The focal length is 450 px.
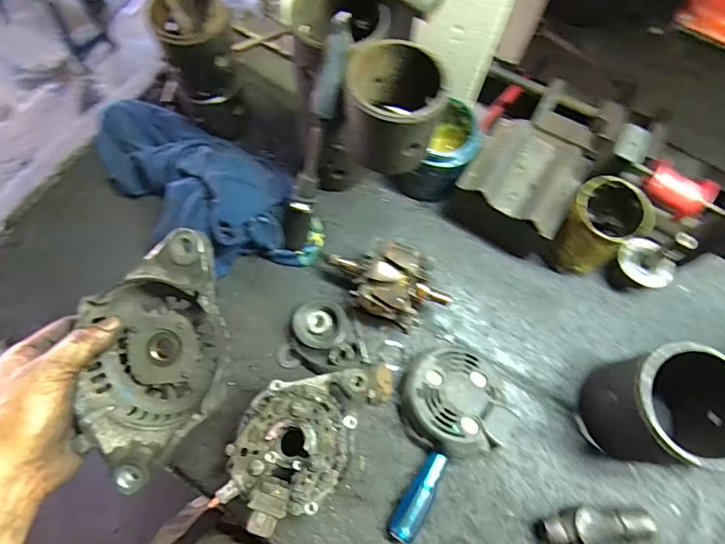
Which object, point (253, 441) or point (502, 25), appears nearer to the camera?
point (253, 441)

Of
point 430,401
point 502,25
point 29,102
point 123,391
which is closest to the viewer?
point 123,391

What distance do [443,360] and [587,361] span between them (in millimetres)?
178

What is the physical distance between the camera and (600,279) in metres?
0.566

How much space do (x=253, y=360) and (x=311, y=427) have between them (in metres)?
0.145

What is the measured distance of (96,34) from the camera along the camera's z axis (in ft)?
6.467

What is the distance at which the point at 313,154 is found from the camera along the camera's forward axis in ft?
1.482

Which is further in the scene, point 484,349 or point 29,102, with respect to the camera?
point 29,102

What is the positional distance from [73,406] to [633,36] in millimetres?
2201

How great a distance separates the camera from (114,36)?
6.642ft

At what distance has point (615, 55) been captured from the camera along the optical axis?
72.71 inches

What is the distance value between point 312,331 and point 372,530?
21.8 cm

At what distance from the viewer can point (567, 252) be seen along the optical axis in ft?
1.722

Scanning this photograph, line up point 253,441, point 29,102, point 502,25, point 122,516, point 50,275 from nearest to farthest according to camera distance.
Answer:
point 253,441, point 50,275, point 502,25, point 122,516, point 29,102

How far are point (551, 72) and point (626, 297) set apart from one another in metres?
0.702

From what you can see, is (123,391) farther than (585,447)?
No

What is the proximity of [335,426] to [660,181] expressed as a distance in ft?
1.385

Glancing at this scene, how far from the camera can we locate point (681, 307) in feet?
1.889

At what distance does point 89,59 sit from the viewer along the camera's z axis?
2004 millimetres

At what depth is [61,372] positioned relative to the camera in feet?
0.993

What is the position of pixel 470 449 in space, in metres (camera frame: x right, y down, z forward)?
(0.111, 0.183, 0.458)

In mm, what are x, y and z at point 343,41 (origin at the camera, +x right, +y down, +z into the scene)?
(-15, -188, 364)

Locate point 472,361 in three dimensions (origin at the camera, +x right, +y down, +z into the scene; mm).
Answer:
(122, 99, 495)
